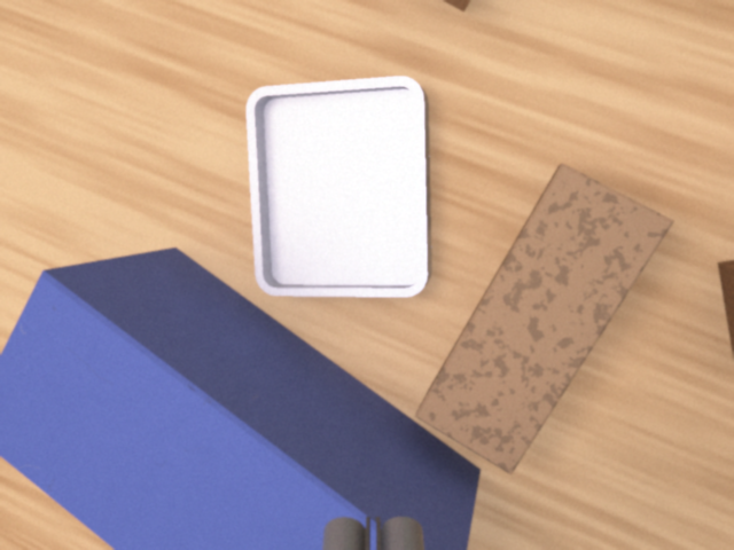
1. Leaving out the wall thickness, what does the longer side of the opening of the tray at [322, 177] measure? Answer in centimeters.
6.2
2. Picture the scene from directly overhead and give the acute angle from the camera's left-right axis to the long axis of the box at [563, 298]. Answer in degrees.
62
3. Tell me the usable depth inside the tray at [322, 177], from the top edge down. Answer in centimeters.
0.8
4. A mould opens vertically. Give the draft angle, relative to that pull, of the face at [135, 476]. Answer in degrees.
90
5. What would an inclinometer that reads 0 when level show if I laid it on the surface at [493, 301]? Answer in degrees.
1
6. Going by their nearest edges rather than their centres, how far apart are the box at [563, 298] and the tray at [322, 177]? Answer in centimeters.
1.7
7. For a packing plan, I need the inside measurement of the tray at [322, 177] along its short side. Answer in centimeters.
5.2
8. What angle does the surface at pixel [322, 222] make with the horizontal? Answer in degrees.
0
